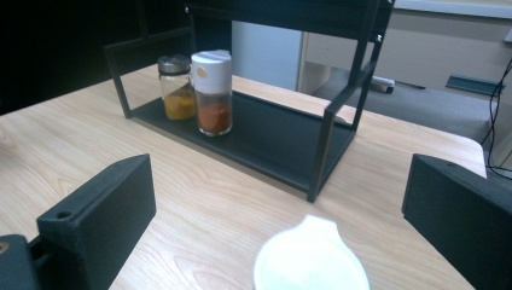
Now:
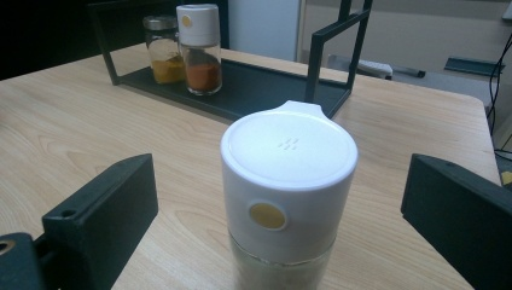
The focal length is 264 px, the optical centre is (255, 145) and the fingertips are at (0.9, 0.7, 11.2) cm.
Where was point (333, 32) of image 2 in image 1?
[342, 101]
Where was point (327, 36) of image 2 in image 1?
[337, 108]
